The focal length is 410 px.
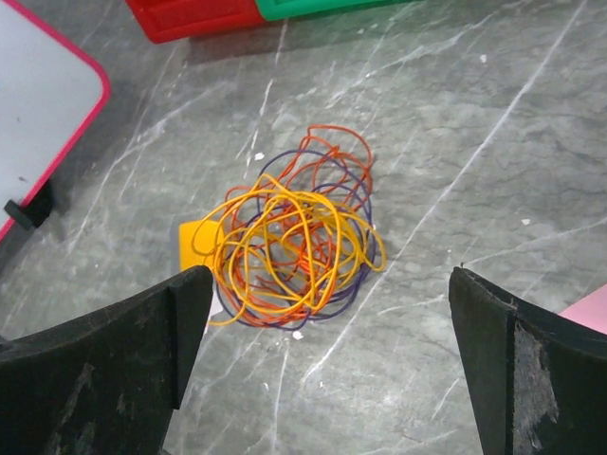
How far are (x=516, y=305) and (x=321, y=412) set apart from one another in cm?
22.1

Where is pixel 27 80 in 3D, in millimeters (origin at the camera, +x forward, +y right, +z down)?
(367, -230, -124)

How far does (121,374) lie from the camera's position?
9.4 cm

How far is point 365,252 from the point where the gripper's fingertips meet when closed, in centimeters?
12.7

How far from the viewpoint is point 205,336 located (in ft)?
1.126

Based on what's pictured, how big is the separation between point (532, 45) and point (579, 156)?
0.248 ft

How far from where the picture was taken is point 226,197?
1.137 ft

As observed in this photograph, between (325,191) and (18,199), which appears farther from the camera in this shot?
(18,199)

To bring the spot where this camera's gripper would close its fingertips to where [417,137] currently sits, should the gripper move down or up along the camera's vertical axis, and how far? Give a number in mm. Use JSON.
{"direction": "up", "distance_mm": 78}

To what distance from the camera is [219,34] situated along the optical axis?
0.370m

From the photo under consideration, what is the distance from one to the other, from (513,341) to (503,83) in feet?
0.688

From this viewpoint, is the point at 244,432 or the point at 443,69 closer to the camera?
the point at 443,69

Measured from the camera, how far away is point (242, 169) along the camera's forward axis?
34.1 cm

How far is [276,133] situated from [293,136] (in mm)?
17

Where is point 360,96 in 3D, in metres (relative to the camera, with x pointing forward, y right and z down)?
(0.294, 0.042, -0.095)

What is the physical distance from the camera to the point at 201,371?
342 mm

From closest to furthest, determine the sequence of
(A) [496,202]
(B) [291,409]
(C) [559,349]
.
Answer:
1. (C) [559,349]
2. (A) [496,202]
3. (B) [291,409]

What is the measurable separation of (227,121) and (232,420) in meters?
0.240

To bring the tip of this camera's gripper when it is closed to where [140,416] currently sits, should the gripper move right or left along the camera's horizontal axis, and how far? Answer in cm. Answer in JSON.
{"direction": "left", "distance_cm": 4.8}

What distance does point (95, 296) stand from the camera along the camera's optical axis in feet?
1.368

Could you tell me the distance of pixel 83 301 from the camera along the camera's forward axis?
425 mm

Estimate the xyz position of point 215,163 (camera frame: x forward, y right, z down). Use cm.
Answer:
(35.6, -7.3, -5.4)

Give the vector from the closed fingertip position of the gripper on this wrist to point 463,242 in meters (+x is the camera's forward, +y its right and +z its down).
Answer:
(0.098, 0.090, -0.009)

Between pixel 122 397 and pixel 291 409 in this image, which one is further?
pixel 291 409

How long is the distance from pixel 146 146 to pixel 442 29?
0.281 meters

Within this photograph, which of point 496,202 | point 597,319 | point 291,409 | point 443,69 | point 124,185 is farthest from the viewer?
point 124,185

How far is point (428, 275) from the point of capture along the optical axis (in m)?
0.256
